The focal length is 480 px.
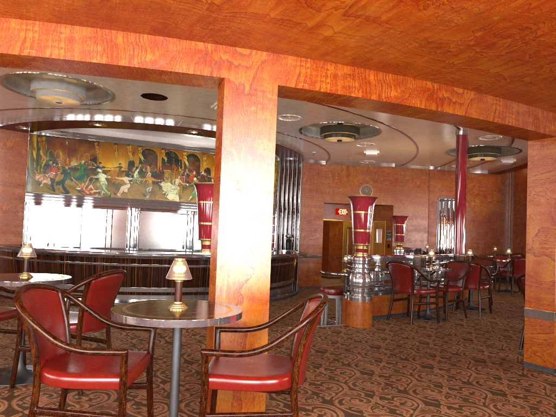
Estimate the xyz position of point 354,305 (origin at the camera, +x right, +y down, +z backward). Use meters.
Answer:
(0.94, 1.12, -5.92)

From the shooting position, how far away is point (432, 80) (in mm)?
3433

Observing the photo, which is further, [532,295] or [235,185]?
[532,295]

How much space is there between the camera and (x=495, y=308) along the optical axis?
319 inches

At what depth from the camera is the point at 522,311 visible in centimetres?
785

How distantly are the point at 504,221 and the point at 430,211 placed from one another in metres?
2.50

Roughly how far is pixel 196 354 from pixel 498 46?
11.0 ft

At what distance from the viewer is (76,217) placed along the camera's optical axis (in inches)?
452

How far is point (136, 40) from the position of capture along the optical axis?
281 centimetres

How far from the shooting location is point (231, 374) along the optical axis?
2233mm

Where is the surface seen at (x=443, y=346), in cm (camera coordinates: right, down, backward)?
(173, 137, -503)

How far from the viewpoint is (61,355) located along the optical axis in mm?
2440

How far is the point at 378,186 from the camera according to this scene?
1384 cm

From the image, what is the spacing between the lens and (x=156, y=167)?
477 inches

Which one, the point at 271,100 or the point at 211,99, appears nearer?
the point at 271,100

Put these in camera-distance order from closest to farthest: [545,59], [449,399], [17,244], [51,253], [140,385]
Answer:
[140,385] < [545,59] < [449,399] < [51,253] < [17,244]

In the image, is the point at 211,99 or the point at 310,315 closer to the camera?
the point at 310,315

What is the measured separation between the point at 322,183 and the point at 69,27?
11390 millimetres

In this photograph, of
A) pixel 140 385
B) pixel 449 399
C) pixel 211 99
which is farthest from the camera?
pixel 211 99

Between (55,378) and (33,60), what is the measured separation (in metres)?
1.78

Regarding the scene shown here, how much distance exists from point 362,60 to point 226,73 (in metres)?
0.89

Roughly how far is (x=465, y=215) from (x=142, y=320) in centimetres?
824

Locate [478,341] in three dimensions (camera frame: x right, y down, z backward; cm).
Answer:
(223, 141, -534)
